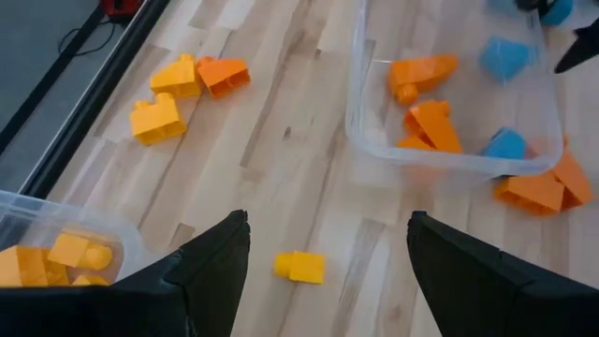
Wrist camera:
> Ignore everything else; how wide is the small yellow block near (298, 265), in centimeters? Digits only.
3.1
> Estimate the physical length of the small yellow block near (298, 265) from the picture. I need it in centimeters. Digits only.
5.8
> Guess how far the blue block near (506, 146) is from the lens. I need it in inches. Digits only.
14.9
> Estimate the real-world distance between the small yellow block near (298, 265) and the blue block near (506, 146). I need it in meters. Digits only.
0.299
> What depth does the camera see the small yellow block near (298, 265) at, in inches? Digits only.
13.4
